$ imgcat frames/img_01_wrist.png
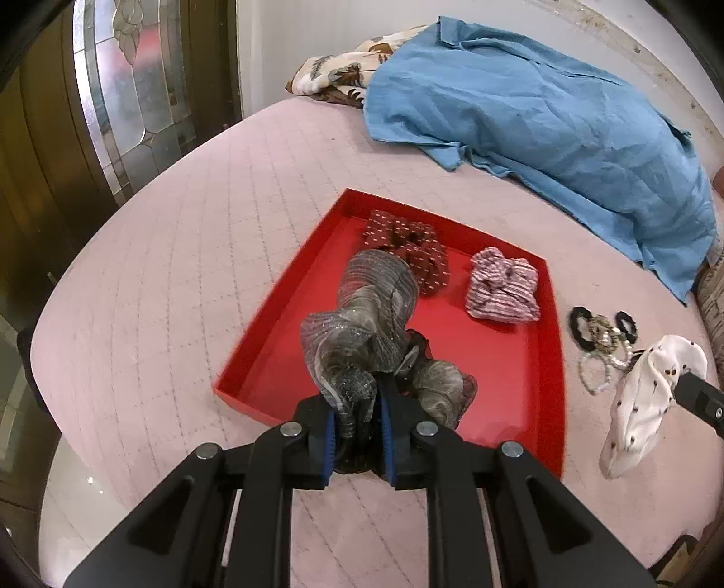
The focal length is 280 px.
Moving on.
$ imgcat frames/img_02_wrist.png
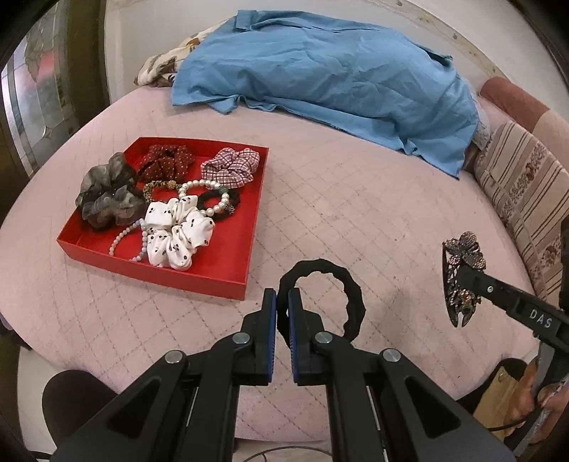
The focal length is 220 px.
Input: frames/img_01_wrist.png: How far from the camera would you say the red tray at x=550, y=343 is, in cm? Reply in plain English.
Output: Seen from the camera, the red tray at x=550, y=343 lies at a depth of 20.7 cm.
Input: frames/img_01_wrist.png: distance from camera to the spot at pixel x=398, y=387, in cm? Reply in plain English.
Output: The range from the camera to the spot at pixel x=398, y=387 is 10.7 cm.
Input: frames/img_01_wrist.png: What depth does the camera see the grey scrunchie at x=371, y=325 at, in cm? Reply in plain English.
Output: Seen from the camera, the grey scrunchie at x=371, y=325 lies at a depth of 10.3 cm.
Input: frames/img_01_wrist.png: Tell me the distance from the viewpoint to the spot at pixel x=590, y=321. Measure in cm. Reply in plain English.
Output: The spot at pixel x=590, y=321 lies at roughly 24.6 cm from the camera.
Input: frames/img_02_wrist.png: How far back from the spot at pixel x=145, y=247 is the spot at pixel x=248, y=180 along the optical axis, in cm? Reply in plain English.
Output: The additional distance from the camera to the spot at pixel x=248, y=180, beyond the spot at pixel x=145, y=247, is 8.1 cm.
